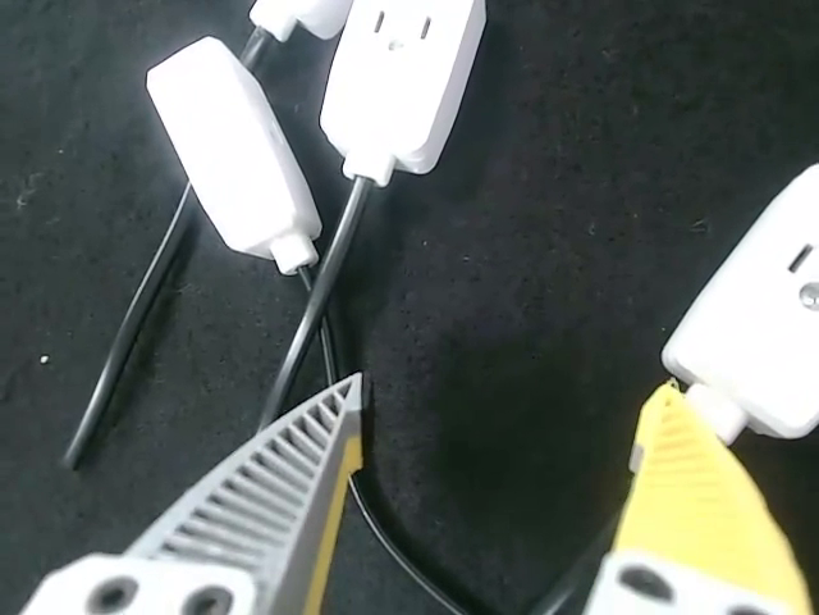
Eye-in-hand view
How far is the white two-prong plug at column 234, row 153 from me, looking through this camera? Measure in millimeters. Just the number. 138
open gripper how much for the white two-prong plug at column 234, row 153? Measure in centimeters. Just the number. 2.7
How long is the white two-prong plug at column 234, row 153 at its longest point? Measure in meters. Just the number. 0.059
